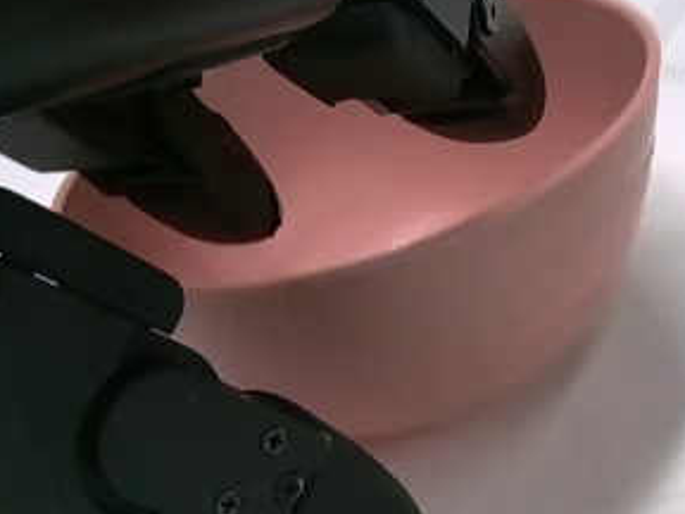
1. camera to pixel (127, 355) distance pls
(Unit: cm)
10.1 cm.
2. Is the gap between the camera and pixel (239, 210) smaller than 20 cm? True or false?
True.
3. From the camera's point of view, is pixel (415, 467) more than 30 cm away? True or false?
False.
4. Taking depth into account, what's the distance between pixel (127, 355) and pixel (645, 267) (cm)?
13.9 cm.
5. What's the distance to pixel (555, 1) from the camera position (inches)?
7.6 in.
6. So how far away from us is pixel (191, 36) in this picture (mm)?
76 mm.
